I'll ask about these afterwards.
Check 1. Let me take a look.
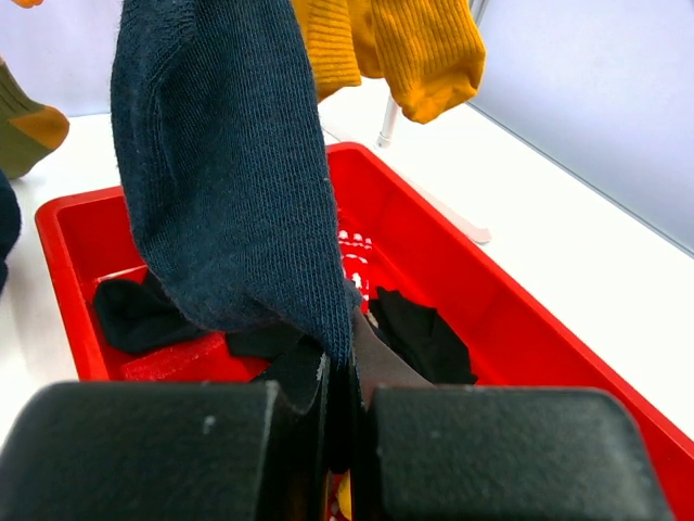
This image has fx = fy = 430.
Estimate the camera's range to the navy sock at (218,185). The depth is 4.6 inches.
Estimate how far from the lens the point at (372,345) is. The camera is 4.1 inches from the point at (372,345).
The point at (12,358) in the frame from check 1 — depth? Maybe 11.5 inches.
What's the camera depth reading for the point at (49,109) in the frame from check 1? I'd estimate 13.6 inches.
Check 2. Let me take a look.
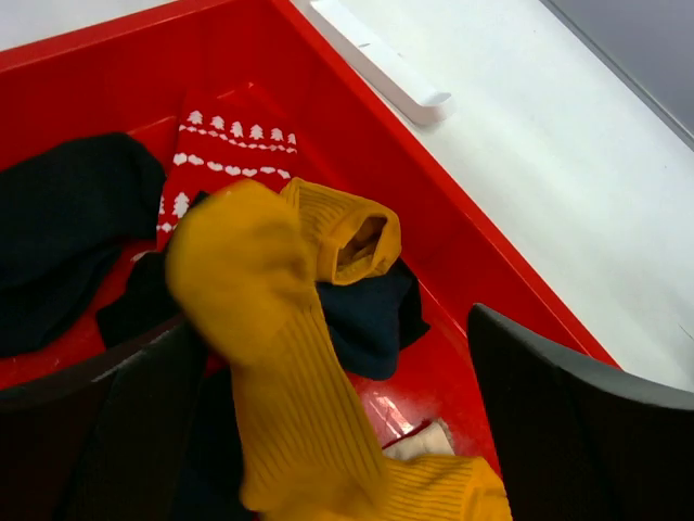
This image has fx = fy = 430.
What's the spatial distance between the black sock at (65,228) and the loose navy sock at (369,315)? Best guess: 6.9 inches.
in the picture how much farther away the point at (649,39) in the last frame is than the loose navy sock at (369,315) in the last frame Approximately 11.7 inches.
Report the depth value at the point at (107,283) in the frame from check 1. Roughly 11.5 inches.
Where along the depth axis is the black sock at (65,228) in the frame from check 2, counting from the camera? The camera is 9.2 inches from the black sock at (65,228) in the frame from check 2.
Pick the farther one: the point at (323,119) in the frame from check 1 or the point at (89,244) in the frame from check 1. The point at (323,119) in the frame from check 1 sits farther back.
